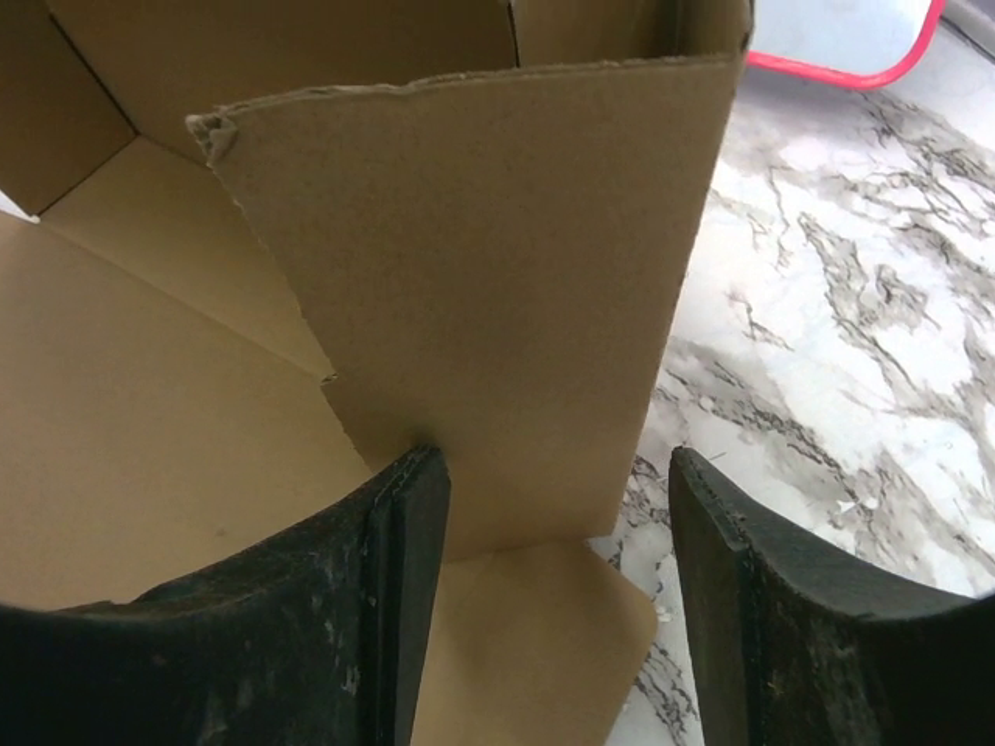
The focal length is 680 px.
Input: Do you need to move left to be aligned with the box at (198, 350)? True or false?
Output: True.
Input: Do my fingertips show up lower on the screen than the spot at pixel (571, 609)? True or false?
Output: False.
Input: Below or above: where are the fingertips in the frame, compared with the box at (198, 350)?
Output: Below.
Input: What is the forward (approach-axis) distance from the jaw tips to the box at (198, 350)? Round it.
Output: 9 cm.
